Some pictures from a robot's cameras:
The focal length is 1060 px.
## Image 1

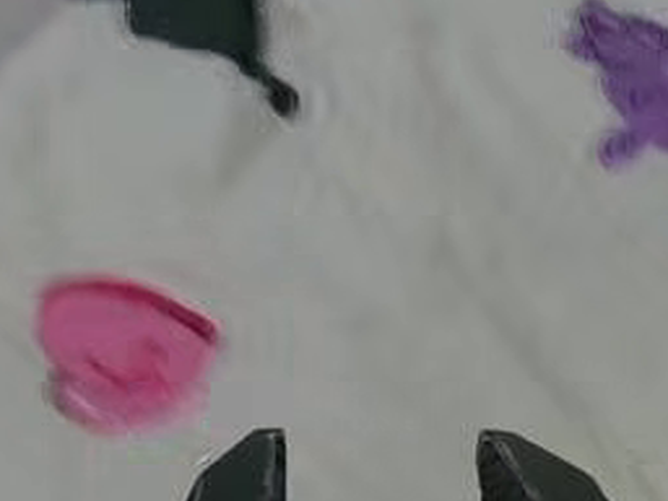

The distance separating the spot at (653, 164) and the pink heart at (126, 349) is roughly 23.9 centimeters.
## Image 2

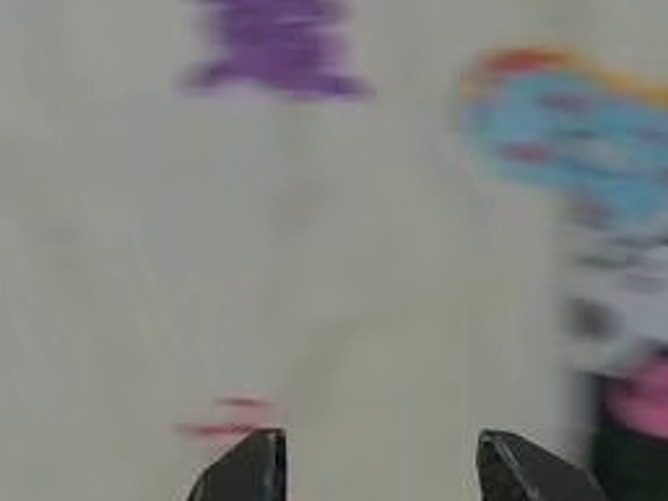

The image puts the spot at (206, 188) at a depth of 47.3 centimeters.
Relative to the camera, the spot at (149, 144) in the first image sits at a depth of 41.7 centimeters.
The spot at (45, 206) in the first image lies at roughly 39.4 centimeters from the camera.
